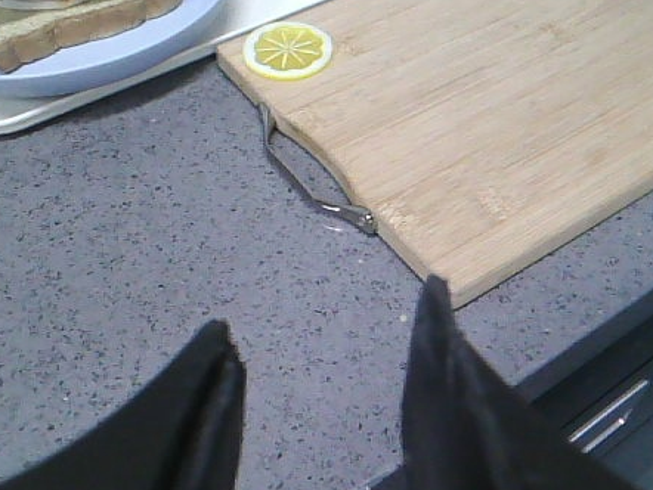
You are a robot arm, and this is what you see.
deeper object, the surface at (508, 316) vs the surface at (219, 154) = The surface at (219, 154).
lens-to-surface at (77, 380) distance = 13 inches.
lens-to-surface at (458, 409) distance = 4 inches.
distance from the surface at (508, 316) to the surface at (213, 427) = 11 inches.
real distance the surface at (22, 394) to the surface at (219, 154) = 7 inches.
the surface at (99, 259) z distance from camera = 15 inches.
the surface at (213, 427) distance from viewpoint = 4 inches.
